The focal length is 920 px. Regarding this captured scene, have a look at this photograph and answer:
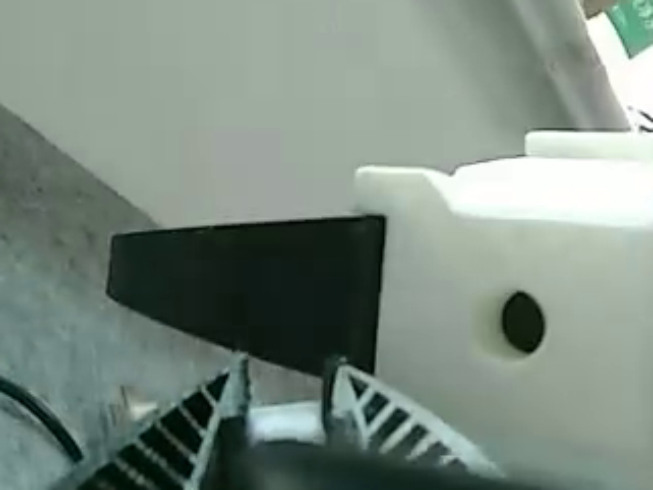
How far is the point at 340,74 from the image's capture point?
494 mm

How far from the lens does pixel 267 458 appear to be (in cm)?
11.3

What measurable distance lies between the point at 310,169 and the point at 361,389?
0.41m

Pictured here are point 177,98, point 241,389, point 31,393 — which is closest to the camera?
point 241,389

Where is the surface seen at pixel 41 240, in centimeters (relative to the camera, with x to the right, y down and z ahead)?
(-13.9, -0.2, 44.6)

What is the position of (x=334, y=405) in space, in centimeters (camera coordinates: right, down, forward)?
(0.1, 2.2, 12.5)

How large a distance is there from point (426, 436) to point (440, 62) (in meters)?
0.41

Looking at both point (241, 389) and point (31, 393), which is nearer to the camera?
point (241, 389)

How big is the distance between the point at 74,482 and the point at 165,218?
0.44 metres

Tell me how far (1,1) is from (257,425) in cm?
36.2

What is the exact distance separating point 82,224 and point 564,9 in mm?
279

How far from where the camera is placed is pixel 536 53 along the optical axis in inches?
20.06

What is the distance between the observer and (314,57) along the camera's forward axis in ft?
1.59

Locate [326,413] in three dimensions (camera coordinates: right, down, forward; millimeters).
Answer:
(0, 23, 125)

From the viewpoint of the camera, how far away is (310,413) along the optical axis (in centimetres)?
12.7

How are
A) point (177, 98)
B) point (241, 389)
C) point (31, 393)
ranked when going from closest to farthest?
point (241, 389) → point (31, 393) → point (177, 98)

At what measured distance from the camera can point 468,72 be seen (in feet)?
1.67

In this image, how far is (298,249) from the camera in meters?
0.16

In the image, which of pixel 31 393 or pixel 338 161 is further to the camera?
pixel 338 161

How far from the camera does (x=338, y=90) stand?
501mm

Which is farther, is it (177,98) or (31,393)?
(177,98)

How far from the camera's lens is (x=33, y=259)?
428mm
